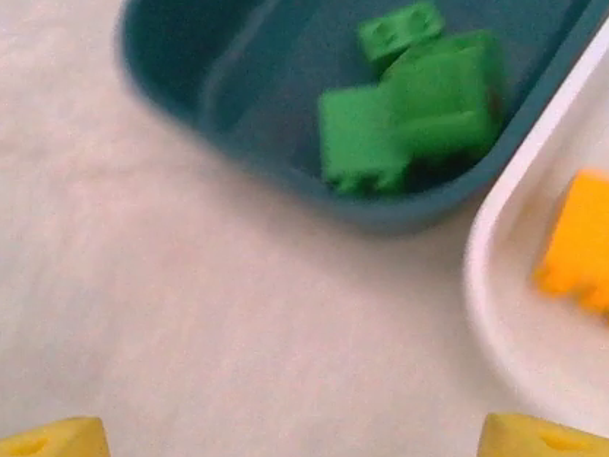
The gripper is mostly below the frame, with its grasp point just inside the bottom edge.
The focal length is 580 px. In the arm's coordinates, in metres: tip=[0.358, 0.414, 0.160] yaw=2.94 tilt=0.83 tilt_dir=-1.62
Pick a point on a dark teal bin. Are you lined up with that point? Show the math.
Dark teal bin: at (241, 16)
Where the gripper would land if lowered vertically: (350, 446)
Gap right in the picture ≈ -0.045 m
Gap up in the picture ≈ 0.204 m
Picture right, in the arm's axes = (cos(yaw), sin(yaw)) = (cos(2.94), sin(2.94)) = (-0.980, 0.200)
Picture up, in the arm's axes = (-sin(yaw), cos(yaw)) = (-0.200, -0.980)
Move = gap right * picture right + gap up * picture up = -0.045 * (-0.980, 0.200) + 0.204 * (-0.200, -0.980) = (0.003, -0.209) m
Goal = tip + move = (0.358, 0.414) + (0.003, -0.209) = (0.361, 0.205) m
Distance to move = sqrt(0.003^2 + (-0.209)^2) = 0.209 m
Lined up (within 0.02 m)? 0.209 >= 0.02, so no
